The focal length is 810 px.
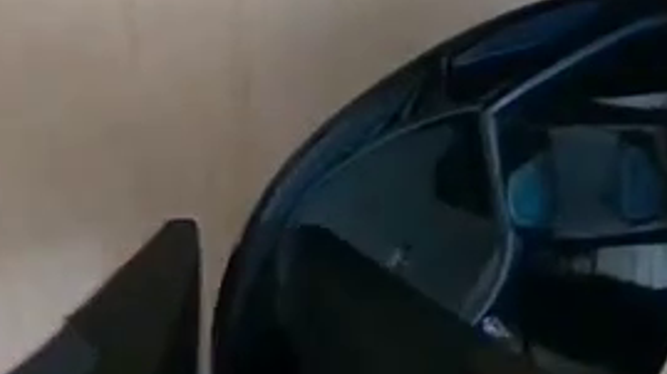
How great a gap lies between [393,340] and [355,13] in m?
0.066

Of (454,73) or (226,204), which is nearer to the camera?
(454,73)

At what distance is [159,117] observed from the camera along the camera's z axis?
0.114 meters

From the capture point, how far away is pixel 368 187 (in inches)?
3.97

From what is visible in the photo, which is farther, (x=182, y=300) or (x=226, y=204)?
(x=226, y=204)

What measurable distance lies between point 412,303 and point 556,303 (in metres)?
0.042

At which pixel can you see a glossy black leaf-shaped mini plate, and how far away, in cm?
(507, 231), 11.2 cm

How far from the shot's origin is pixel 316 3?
122 mm

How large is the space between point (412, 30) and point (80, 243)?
63 millimetres

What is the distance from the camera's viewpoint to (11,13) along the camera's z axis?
98 millimetres

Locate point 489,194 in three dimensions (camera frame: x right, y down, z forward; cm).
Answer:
(2.0, 0.1, 10.9)

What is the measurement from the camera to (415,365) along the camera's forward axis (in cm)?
7.1

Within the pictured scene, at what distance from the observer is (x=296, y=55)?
0.123 m

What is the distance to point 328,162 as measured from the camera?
0.322ft

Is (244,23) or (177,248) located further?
(244,23)

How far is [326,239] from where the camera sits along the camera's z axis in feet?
0.332

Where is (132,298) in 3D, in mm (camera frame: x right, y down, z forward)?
(-20, 11, 78)

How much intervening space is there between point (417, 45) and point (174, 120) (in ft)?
0.144
